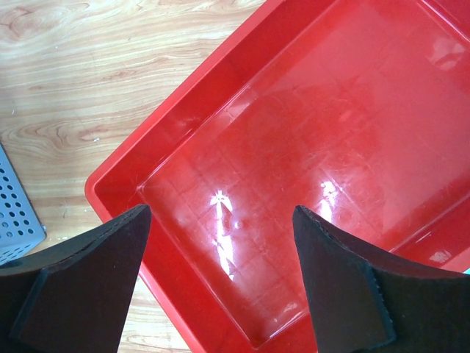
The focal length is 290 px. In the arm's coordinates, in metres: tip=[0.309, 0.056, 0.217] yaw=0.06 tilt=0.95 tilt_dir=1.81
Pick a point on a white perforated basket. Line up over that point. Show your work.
White perforated basket: at (22, 232)
Where the gripper would land: (267, 201)
Offset right in the image: about -0.344 m
Offset up in the image: about -0.045 m
Image right, in the arm's axes = (cos(yaw), sin(yaw)) = (cos(0.06), sin(0.06)) = (0.998, 0.060)
Image up, in the arm's axes = (-sin(yaw), cos(yaw)) = (-0.060, 0.998)
Move = offset right * image right + offset up * image up = -0.344 * (0.998, 0.060) + (-0.045) * (-0.060, 0.998) = (-0.341, -0.066) m
Goal = tip + move = (0.309, 0.056) + (-0.341, -0.066) = (-0.032, -0.010) m
Distance to move = sqrt((-0.341)^2 + (-0.066)^2) = 0.347 m
Lined up to begin with (within 0.02 m)? 0.347 >= 0.02, so no
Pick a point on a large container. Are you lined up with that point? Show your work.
Large container: at (330, 107)
Where the gripper would land: (267, 201)
Offset right in the image: about 0.075 m
Offset up in the image: about 0.109 m
Image right, in the arm's axes = (cos(yaw), sin(yaw)) = (cos(0.06), sin(0.06)) = (0.998, 0.060)
Image up, in the arm's axes = (-sin(yaw), cos(yaw)) = (-0.060, 0.998)
Move = offset right * image right + offset up * image up = 0.075 * (0.998, 0.060) + 0.109 * (-0.060, 0.998) = (0.068, 0.113) m
Goal = tip + move = (0.309, 0.056) + (0.068, 0.113) = (0.377, 0.169) m
Distance to move = sqrt(0.068^2 + 0.113^2) = 0.132 m
Lined up (within 0.02 m)? 0.132 >= 0.02, so no
